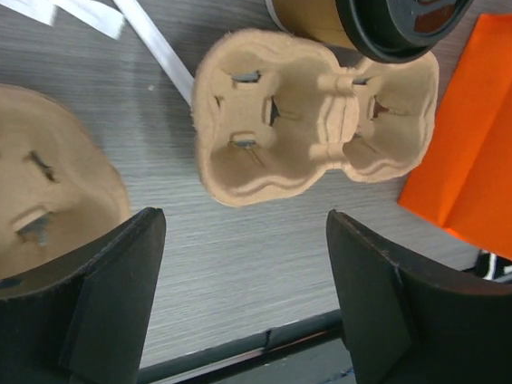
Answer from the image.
The approach-axis offset between the TCP and the black lid located at column 401, row 2 is 8 centimetres.
The side-to-side move that centers the gripper on the black lid located at column 401, row 2 is 7 centimetres right.
